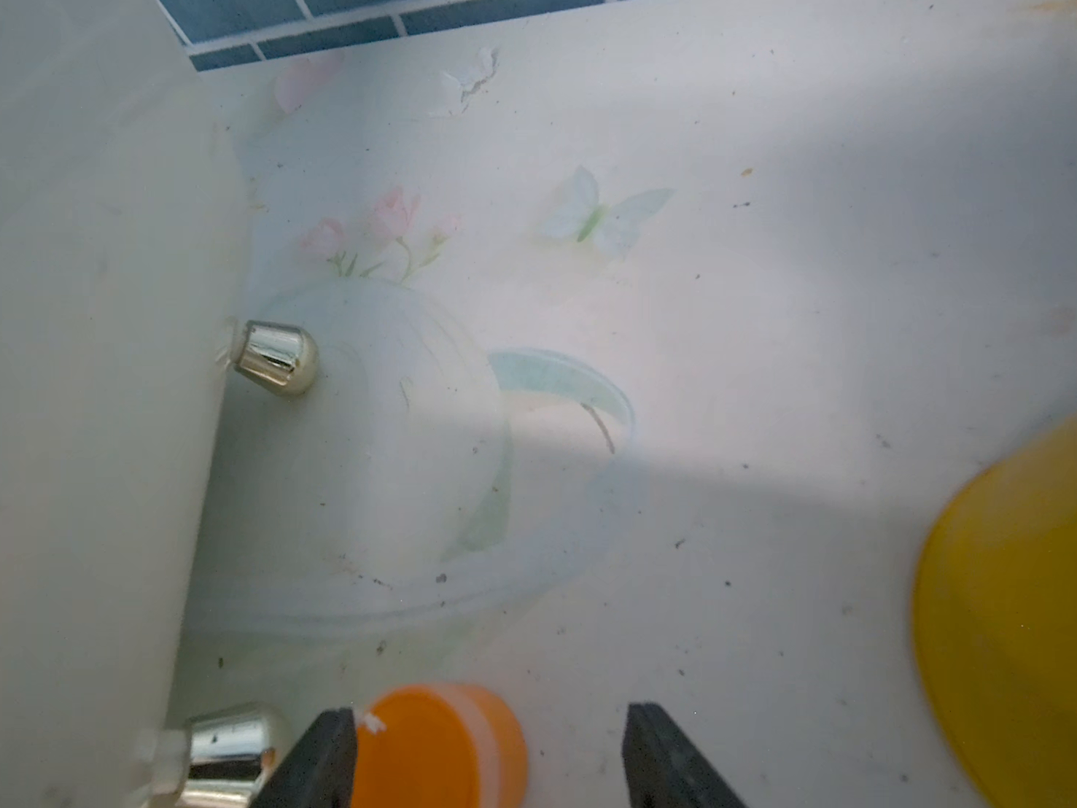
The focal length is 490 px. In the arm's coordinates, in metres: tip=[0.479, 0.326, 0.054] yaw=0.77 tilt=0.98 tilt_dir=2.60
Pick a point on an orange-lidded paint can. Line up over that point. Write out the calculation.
Orange-lidded paint can: at (436, 774)
Spot straight below the gripper: (521, 725)
Gap right in the image ≈ -0.009 m
Gap up in the image ≈ -0.008 m
Image right, in the arm's axes = (cos(yaw), sin(yaw)) = (cos(0.77), sin(0.77)) = (0.718, 0.696)
Image up, in the arm's axes = (-sin(yaw), cos(yaw)) = (-0.696, 0.718)
Move = gap right × image right + gap up × image up = -0.009 × (0.718, 0.696) + (-0.008) × (-0.696, 0.718) = (-0.001, -0.012) m
New position = tip + move = (0.479, 0.326) + (-0.001, -0.012) = (0.478, 0.314) m
Length of the move = √((-0.001)² + (-0.012)²) = 0.012 m
Lined up already (within 0.02 m)? 0.012 < 0.02, so yes
